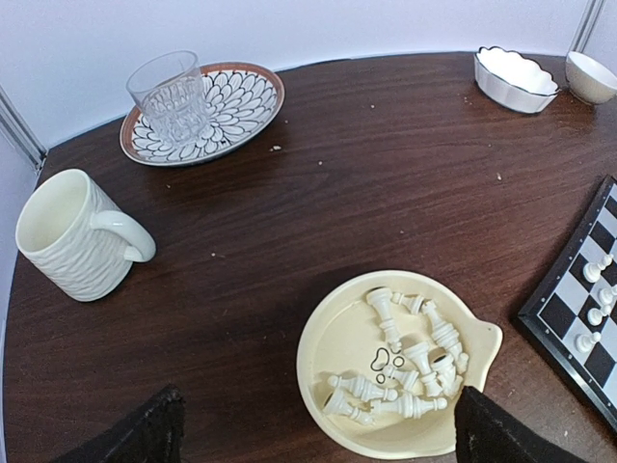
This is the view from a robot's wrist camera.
L/R of the pale mug at [73, 233] w.r.t. gripper - left
end effector advance needed to reach the board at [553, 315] - 11.2 centimeters
sideways move to the board - 19.7 centimeters right
the patterned plate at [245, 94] forward offset from the gripper tips along the gripper's pointing direction - 37.2 centimeters
measured fingertip distance to the cream bowl at [341, 341] - 13.6 centimeters
alignment offset from the gripper's centerline to the patterned plate - 10.0 centimeters left; 10.2 centimeters up
